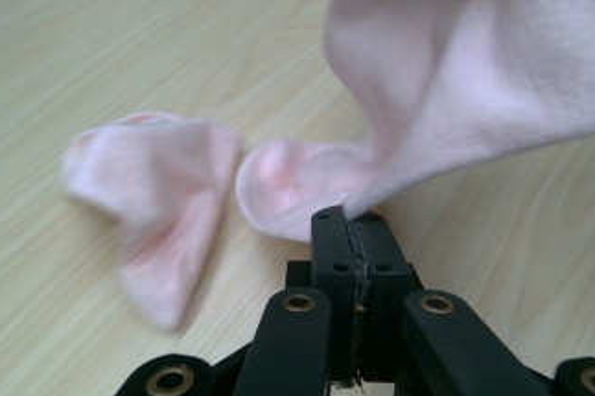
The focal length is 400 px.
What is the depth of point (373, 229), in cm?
9.9
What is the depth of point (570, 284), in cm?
14.3
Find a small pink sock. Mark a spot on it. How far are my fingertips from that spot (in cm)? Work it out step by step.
Where the fingertips would meet: pixel (345, 247), depth ≈ 11.4 cm
Small pink sock: pixel (150, 164), depth ≈ 14.6 cm
Forward = object depth - fingertip depth = 14.6 - 11.4 = 3.2 cm
Right of the fingertips ≈ -6.9 cm
Down from the fingertips ≈ -2.8 cm
Distance = sqrt(forward^2 + right^2 + down^2) = sqrt(3.2^2 + (-6.9)^2 + (-2.8)^2) = 8.1 cm
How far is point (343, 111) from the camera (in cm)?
21.1
